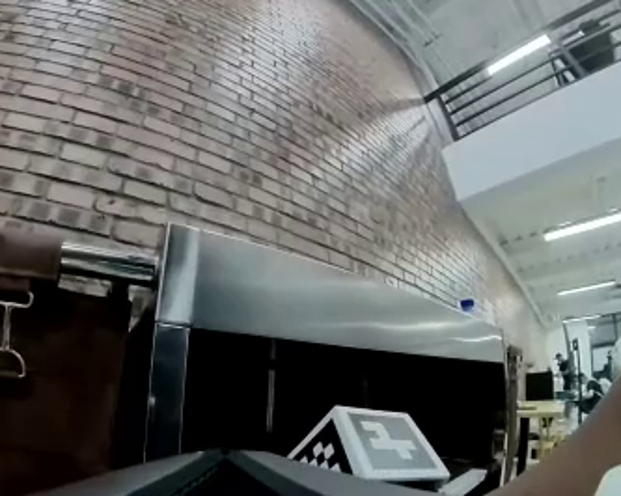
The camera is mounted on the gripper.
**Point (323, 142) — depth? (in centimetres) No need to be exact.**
132 cm

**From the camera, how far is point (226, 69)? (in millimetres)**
1055 mm

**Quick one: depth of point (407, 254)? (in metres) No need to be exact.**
1.54 m

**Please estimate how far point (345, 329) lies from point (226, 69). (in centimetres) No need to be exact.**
118 cm

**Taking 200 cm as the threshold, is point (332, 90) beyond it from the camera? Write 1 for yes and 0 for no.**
0

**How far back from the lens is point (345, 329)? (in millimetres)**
262 mm

